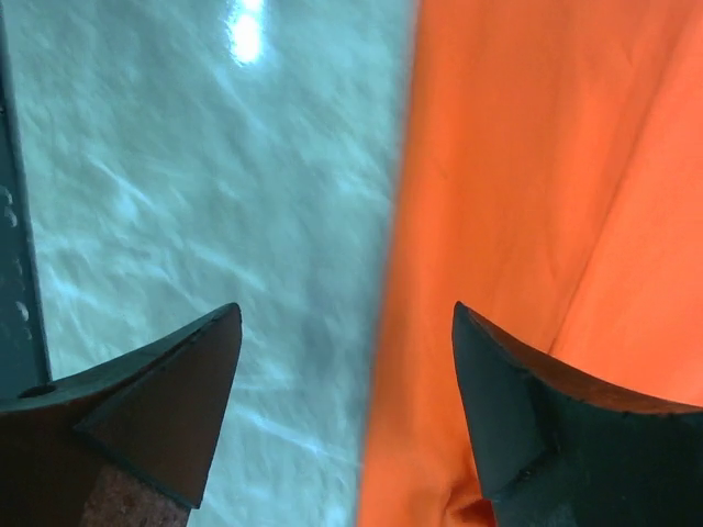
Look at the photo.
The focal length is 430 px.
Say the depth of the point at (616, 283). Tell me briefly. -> That's 8.7 inches.
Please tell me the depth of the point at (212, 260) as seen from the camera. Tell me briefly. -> It's 8.7 inches away.
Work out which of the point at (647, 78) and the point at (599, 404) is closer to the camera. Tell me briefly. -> The point at (599, 404) is closer to the camera.
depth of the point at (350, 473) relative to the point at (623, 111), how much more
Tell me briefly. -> 3.1 inches behind.
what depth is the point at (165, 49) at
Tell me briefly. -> That's 7.4 inches.
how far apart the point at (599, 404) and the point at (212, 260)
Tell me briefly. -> Roughly 7.6 inches in a straight line.
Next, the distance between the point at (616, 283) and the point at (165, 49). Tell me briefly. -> Around 9.6 inches.
